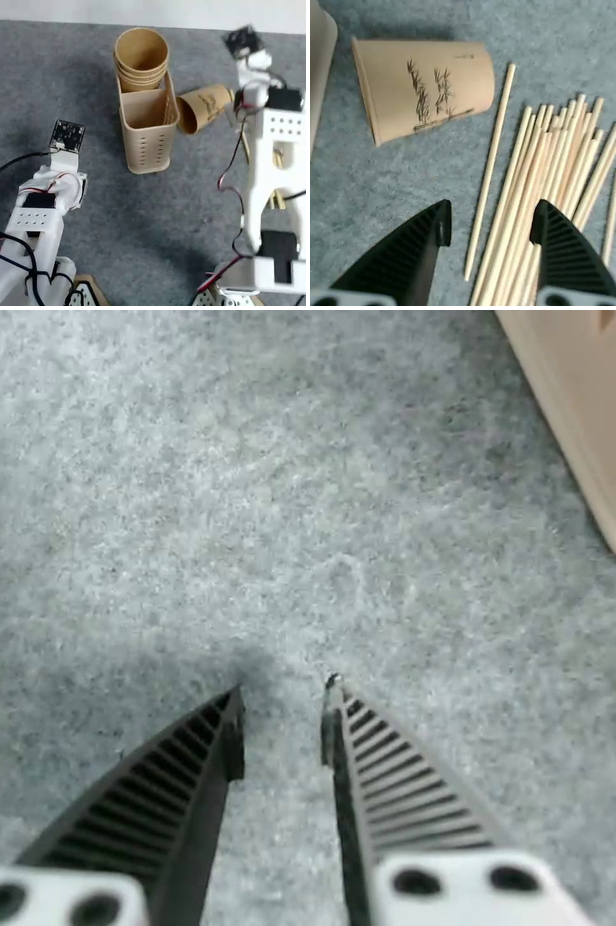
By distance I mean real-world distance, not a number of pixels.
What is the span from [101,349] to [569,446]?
0.132 metres

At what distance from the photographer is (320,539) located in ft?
0.505

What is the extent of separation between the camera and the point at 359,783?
0.311 ft

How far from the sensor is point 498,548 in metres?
0.150

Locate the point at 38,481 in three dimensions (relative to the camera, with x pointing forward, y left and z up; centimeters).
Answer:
(16.3, 7.8, 3.9)

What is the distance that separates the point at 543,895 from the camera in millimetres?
72

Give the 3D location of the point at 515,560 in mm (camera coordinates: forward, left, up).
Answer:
(149, -52, 14)

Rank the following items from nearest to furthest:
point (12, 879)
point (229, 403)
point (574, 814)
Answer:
point (12, 879), point (574, 814), point (229, 403)

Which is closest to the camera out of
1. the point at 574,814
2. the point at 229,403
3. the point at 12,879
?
the point at 12,879

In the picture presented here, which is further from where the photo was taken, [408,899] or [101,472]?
[101,472]

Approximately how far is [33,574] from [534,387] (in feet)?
0.468

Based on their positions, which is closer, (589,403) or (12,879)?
(12,879)

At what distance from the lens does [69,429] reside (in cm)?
16.5

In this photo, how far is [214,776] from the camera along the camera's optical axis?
10.7 centimetres

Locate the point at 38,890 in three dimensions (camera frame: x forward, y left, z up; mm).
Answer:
(69, 33, -33)

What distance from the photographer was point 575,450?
15.1 centimetres

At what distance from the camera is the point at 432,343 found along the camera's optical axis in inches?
6.27

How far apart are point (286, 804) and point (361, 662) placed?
40mm

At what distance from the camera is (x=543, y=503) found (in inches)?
5.93

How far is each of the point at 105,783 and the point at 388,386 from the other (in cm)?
12.3

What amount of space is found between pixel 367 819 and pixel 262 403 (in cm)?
11.8

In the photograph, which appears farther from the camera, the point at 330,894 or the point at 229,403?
the point at 229,403
